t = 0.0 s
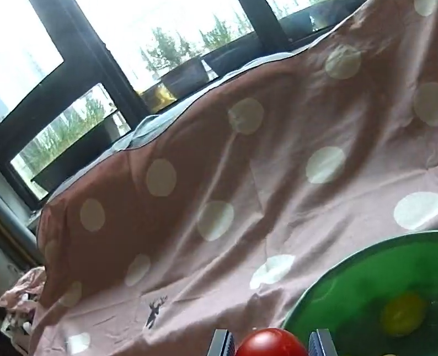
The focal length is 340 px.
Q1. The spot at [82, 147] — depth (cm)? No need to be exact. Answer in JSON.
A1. {"result_cm": 137}

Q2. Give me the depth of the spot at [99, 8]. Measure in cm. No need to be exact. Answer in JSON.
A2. {"result_cm": 114}

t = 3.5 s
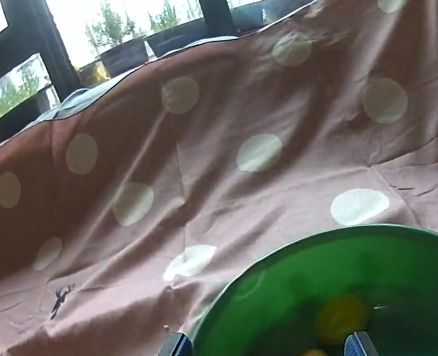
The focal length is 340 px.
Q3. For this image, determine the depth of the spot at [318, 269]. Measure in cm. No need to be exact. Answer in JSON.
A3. {"result_cm": 24}

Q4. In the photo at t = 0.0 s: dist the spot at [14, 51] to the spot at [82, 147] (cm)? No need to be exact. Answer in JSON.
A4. {"result_cm": 54}

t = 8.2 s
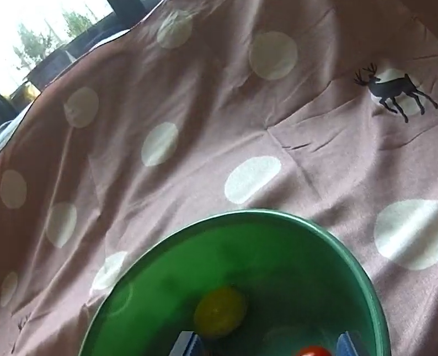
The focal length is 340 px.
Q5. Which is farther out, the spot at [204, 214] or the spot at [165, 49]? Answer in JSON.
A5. {"result": "spot at [165, 49]"}

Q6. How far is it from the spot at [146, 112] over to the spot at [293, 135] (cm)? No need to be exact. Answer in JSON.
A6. {"result_cm": 23}

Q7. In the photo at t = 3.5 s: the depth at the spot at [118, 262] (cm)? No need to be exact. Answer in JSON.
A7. {"result_cm": 40}

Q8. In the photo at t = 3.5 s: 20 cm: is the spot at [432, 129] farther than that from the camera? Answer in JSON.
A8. {"result": true}

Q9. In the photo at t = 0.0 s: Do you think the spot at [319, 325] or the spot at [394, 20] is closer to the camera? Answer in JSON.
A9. {"result": "spot at [319, 325]"}

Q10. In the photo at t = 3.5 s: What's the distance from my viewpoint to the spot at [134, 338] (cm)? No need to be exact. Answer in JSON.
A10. {"result_cm": 29}

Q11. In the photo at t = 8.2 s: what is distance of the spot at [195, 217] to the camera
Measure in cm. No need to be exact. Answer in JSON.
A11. {"result_cm": 36}

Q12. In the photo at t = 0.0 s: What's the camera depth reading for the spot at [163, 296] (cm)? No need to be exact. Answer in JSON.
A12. {"result_cm": 50}

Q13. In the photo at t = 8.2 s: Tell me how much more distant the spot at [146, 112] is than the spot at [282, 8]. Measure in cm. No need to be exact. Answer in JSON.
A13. {"result_cm": 9}

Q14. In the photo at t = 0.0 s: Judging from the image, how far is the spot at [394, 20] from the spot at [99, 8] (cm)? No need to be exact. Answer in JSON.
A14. {"result_cm": 106}

